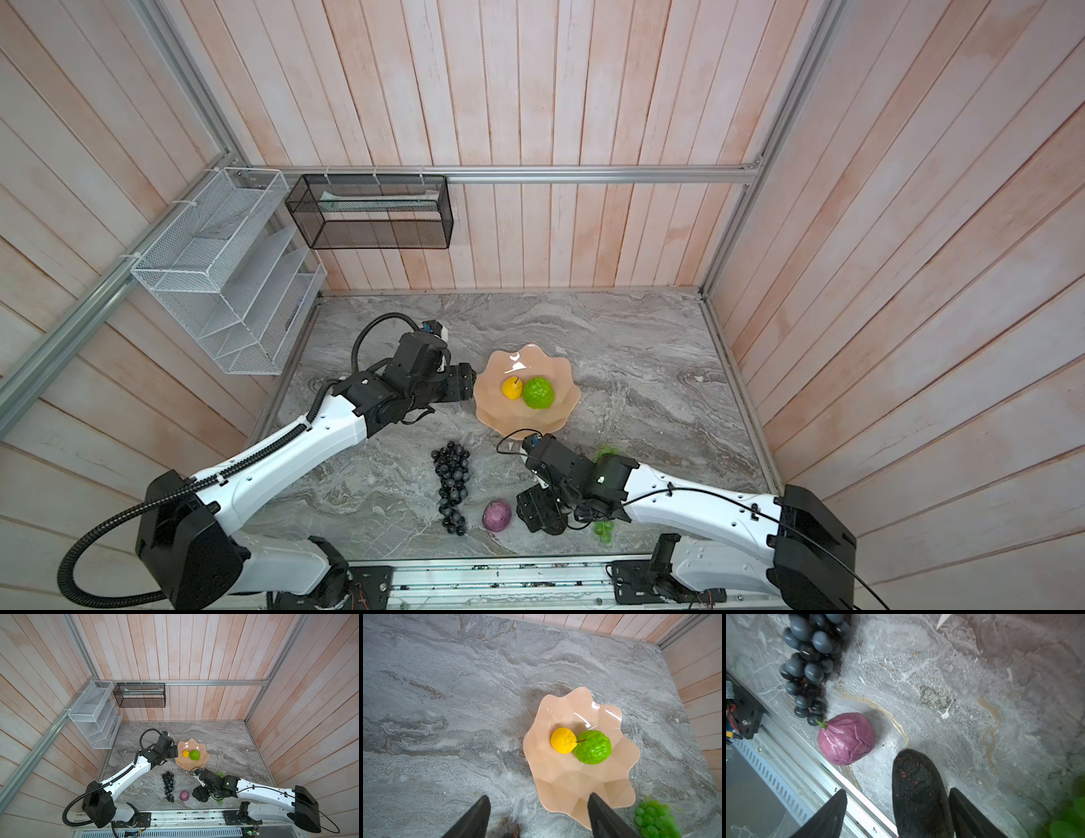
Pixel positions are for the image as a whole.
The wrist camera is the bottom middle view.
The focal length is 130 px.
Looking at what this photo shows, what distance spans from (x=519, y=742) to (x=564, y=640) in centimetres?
33.4

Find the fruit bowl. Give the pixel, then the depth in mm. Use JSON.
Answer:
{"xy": [567, 784], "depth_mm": 269}

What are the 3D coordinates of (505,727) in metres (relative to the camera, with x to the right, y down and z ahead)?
(-0.074, -0.005, 0.281)

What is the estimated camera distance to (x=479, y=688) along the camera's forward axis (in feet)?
0.945

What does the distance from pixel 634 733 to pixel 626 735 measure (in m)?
0.036

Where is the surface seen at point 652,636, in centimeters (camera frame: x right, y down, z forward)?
(48.1, -37.1, 53.7)

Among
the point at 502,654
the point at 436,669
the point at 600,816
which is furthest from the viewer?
the point at 502,654

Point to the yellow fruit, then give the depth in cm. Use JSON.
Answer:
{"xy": [563, 740], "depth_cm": 24.8}

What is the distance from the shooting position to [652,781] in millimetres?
350

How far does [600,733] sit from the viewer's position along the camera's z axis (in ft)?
0.832

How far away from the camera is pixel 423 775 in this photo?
0.732 ft

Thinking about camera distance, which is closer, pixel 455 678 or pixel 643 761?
pixel 455 678

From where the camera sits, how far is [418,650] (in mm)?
275

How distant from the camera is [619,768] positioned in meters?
0.286

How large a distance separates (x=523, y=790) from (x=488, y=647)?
33.3cm

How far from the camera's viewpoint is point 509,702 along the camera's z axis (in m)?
0.298

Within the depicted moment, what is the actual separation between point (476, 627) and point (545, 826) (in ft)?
1.542

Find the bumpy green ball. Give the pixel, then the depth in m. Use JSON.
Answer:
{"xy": [593, 746], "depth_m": 0.246}

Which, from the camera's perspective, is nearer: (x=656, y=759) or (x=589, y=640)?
(x=656, y=759)

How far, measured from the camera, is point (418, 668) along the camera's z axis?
0.266m
